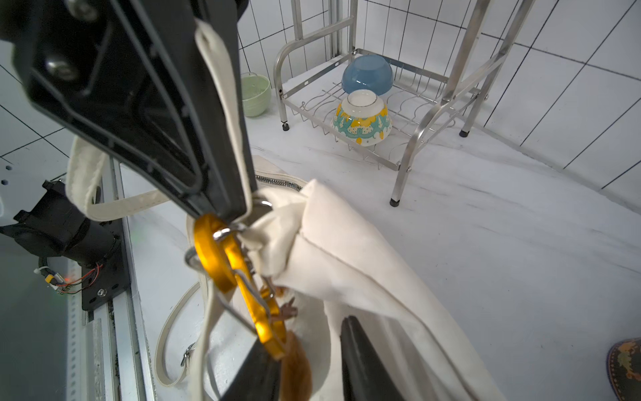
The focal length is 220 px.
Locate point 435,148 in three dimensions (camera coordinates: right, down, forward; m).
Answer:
(0.253, -0.099, 0.455)

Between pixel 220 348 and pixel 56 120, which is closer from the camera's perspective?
pixel 56 120

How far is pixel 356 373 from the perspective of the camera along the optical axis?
68 millimetres

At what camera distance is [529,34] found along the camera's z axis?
37.0 centimetres

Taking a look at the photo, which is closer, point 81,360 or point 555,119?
point 81,360

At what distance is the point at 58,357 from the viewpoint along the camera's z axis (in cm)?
32.9

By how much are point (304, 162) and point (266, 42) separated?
0.40 metres

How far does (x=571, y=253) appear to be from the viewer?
318mm

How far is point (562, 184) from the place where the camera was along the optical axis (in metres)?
0.38

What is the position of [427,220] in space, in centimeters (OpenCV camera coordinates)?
(19.3, 3.0, 37.4)

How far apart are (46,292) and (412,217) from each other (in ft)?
2.10

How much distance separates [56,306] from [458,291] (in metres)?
0.63

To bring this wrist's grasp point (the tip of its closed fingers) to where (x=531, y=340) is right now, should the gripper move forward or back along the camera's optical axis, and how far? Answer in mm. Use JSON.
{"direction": "forward", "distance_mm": 176}

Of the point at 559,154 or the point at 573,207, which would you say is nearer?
the point at 573,207

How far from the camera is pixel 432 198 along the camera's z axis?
15.48 inches

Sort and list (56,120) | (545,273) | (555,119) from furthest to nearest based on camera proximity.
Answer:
(555,119) → (545,273) → (56,120)

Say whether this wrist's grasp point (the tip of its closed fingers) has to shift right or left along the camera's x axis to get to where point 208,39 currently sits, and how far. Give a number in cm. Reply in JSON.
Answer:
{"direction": "left", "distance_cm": 2.9}

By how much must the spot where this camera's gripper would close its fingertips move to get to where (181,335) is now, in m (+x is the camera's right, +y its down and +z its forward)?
(-0.189, 0.131, 0.229)

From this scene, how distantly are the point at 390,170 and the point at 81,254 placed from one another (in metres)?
0.55

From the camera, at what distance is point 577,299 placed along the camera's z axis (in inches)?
11.35

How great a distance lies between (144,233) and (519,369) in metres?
0.60

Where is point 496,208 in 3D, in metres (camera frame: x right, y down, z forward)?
(0.306, 0.012, 0.369)

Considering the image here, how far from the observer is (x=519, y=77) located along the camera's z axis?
406mm

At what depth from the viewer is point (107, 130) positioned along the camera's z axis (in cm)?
6.7

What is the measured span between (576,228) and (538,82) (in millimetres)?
237

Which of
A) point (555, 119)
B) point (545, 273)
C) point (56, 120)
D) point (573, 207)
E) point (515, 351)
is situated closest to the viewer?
point (56, 120)

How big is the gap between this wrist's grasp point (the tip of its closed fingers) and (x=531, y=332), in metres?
0.34
